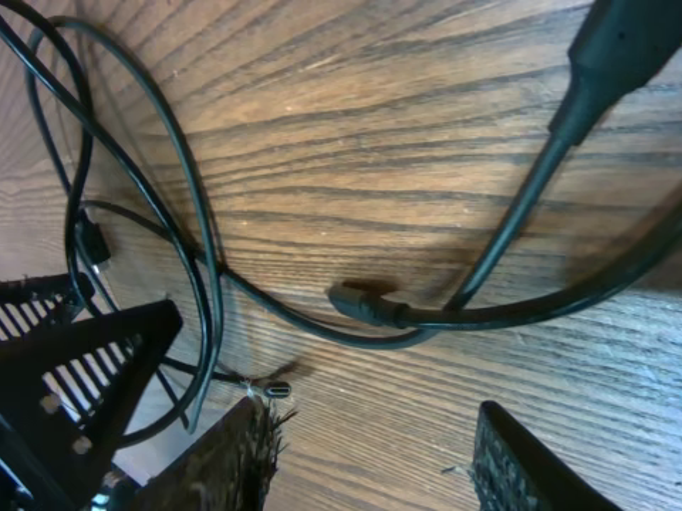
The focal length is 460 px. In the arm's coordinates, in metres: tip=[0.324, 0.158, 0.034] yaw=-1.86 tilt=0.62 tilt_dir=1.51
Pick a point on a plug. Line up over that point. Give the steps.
Plug: at (634, 30)
Where the gripper would land: (459, 326)
Gap right in the picture ≈ 0.024 m
Gap up in the picture ≈ 0.072 m
Picture right, in the arm's axes = (cos(yaw), sin(yaw)) = (cos(-1.86), sin(-1.86)) = (-0.285, -0.958)
Picture up, in the arm's axes = (-sin(yaw), cos(yaw)) = (0.958, -0.285)
Move = gap right × picture right + gap up × picture up = 0.024 × (-0.285, -0.958) + 0.072 × (0.958, -0.285) = (0.062, -0.044) m
Goal = tip + move = (0.324, 0.158) + (0.062, -0.044) = (0.386, 0.114) m
Length of the move = √(0.062² + (-0.044)²) = 0.076 m
Lined up before moving (within 0.02 m)? 0.076 ≥ 0.02, so no
